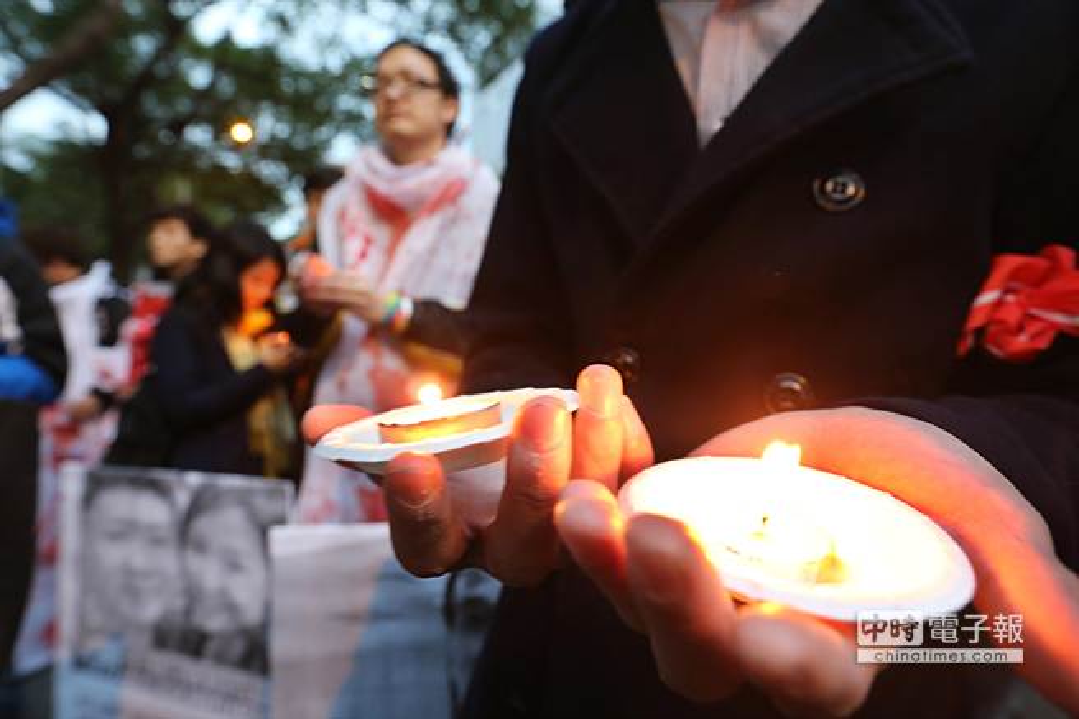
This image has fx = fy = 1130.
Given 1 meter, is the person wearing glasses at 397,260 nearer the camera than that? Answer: no
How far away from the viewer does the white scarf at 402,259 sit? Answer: about 1.91 meters
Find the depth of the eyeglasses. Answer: about 1.93 meters
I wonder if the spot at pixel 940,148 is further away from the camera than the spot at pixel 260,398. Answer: no
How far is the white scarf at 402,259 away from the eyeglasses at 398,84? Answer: about 0.30 meters
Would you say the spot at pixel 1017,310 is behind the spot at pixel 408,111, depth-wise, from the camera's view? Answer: no
